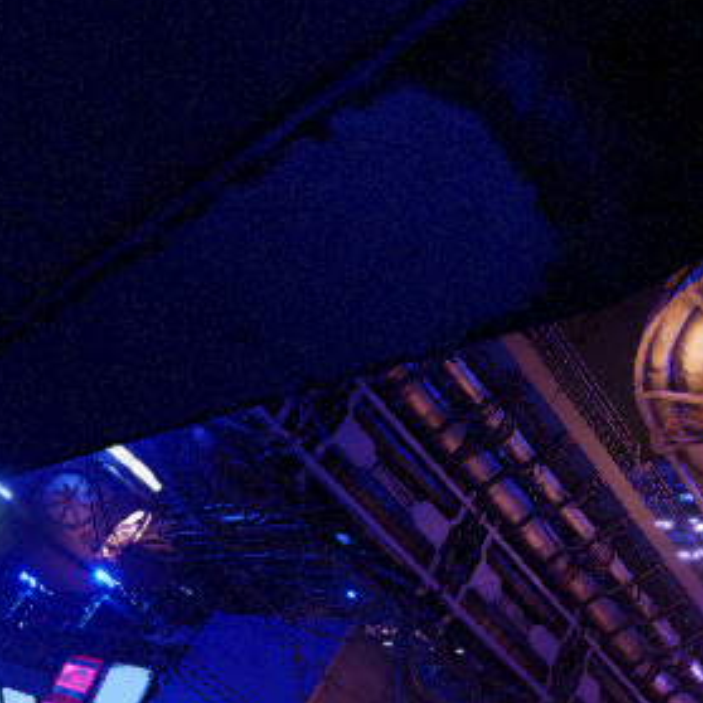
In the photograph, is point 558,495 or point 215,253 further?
point 558,495

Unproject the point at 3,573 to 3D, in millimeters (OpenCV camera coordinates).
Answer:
(-19144, 12600, 45214)

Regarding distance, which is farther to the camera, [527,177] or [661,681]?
[661,681]

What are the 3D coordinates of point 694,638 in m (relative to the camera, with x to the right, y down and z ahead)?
(9.76, 8.13, 21.02)

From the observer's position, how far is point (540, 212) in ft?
1.33

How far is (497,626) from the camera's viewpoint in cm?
1902

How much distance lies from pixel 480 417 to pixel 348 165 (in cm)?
1758

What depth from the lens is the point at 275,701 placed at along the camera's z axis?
19.4 metres

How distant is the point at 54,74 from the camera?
633 millimetres

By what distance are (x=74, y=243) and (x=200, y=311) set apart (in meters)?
0.21

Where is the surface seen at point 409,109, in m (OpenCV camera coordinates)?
(0.03, -0.11, 0.41)

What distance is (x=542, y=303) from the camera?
0.44m

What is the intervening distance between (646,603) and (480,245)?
23157mm

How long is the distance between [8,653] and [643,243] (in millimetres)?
42838

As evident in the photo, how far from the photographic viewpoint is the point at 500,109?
15.0 inches

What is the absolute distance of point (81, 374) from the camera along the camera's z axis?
0.82 m

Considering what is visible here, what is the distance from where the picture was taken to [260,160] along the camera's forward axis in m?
0.48

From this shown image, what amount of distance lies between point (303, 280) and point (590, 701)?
2257 cm

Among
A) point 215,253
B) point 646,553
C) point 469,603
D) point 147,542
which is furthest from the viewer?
point 147,542

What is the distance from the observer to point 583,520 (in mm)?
19880

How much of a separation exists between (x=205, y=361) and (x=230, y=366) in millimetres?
27

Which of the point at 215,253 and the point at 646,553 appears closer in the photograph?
the point at 215,253

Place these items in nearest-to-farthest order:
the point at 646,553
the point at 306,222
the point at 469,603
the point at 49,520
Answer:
1. the point at 306,222
2. the point at 469,603
3. the point at 646,553
4. the point at 49,520
